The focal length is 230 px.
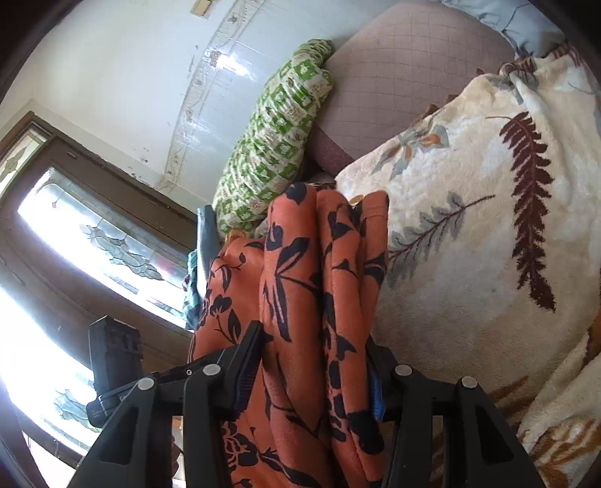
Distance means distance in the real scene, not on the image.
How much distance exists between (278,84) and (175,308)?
1.053 metres

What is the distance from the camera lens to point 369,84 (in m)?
0.324

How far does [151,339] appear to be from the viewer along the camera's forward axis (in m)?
0.874

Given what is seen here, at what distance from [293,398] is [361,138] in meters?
0.471

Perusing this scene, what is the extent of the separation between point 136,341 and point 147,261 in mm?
972

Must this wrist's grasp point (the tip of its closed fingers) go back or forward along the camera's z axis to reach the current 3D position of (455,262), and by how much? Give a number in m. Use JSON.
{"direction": "forward", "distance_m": 0.040}

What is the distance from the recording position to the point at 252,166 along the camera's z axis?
1.554ft

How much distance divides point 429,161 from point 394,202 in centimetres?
7.6

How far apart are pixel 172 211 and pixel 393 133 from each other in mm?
1180

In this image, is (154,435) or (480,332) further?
(480,332)

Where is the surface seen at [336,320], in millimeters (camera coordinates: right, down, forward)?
(12, 21, 86)

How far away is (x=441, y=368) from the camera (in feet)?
0.445

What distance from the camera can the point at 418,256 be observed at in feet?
0.677

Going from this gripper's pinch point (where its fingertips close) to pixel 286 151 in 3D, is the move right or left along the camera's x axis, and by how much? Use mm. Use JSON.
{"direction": "left", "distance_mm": 39}

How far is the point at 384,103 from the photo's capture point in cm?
33.7

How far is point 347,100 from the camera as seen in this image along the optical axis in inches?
14.36

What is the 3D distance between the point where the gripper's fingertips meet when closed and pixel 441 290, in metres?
0.122

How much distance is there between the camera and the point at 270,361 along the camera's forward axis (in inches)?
3.71

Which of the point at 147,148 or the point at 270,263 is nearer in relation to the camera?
the point at 270,263

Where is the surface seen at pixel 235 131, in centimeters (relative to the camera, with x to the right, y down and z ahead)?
(-28.4, -54.6, 79.9)

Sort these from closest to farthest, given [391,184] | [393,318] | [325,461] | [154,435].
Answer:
[154,435] < [325,461] < [393,318] < [391,184]

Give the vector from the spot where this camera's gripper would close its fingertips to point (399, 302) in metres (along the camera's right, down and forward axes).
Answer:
(0.087, -0.001, 0.071)

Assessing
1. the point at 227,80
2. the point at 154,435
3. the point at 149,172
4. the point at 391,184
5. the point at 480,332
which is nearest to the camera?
the point at 154,435

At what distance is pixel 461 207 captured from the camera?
18.3 cm

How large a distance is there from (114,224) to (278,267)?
4.219ft

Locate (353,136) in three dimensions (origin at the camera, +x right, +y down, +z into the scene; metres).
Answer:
(0.100, -0.266, 0.417)

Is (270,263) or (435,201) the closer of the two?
(270,263)
